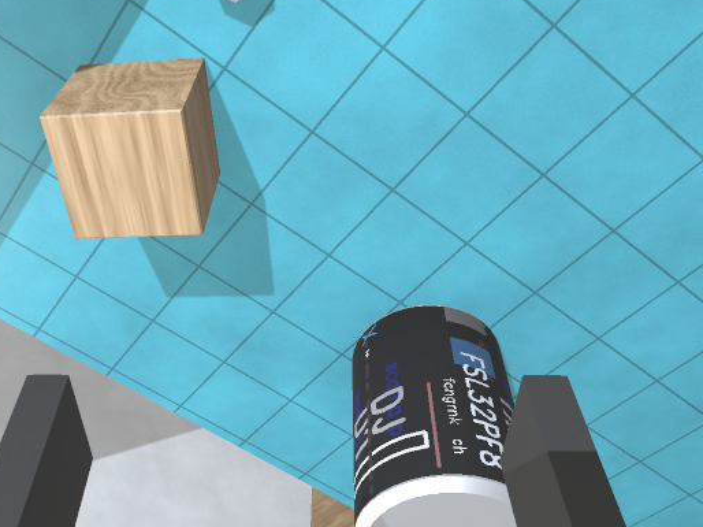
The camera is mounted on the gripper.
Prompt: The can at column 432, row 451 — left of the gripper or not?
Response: No.

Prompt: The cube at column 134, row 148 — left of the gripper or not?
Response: Yes.

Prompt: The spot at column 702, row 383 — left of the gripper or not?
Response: No.

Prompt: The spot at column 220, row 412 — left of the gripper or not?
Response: Yes.

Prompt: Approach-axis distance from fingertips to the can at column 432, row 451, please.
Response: The can at column 432, row 451: 10.4 centimeters.

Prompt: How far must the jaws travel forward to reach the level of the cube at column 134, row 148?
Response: Still 15.5 centimeters.

